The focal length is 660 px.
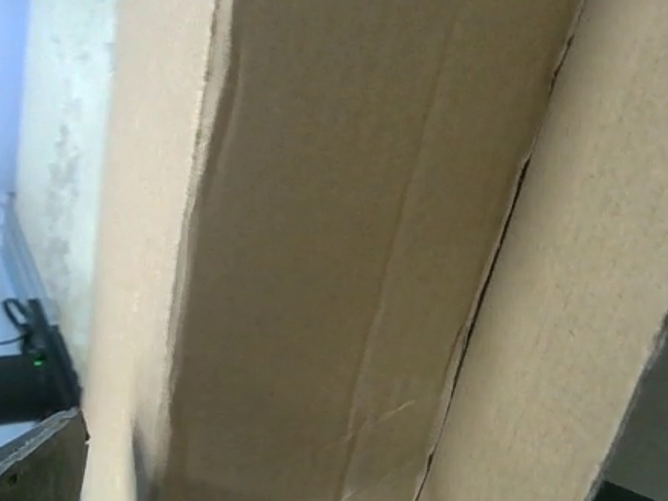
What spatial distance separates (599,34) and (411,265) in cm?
3.4

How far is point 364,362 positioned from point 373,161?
0.028 m

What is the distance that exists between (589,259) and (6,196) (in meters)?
0.793

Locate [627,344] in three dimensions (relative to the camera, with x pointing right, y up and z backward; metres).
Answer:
(0.031, -0.010, -0.074)

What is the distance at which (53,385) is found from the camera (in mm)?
546

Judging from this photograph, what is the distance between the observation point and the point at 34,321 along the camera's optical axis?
1.999 ft

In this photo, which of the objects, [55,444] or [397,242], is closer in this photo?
[397,242]

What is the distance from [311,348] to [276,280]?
0.44 inches

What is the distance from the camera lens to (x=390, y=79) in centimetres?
7.8

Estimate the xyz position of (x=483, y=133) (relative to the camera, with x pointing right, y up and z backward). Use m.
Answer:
(0.018, 0.014, -0.082)

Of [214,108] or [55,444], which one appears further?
[55,444]

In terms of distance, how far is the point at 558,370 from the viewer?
0.264ft

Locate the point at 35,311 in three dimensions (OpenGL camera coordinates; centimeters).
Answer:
(-29.1, -5.9, -61.3)

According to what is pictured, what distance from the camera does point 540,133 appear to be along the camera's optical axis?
8.3 centimetres

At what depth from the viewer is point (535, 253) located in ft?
0.273

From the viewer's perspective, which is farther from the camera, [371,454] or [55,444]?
[55,444]

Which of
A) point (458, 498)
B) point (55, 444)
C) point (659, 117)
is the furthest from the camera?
point (55, 444)

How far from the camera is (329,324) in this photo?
87 millimetres

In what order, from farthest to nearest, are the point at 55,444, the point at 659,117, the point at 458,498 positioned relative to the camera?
the point at 55,444 > the point at 458,498 > the point at 659,117

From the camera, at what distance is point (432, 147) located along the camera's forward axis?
8.2cm

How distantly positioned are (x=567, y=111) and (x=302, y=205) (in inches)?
1.28

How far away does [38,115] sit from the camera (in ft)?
2.057

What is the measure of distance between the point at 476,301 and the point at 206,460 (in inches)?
1.71
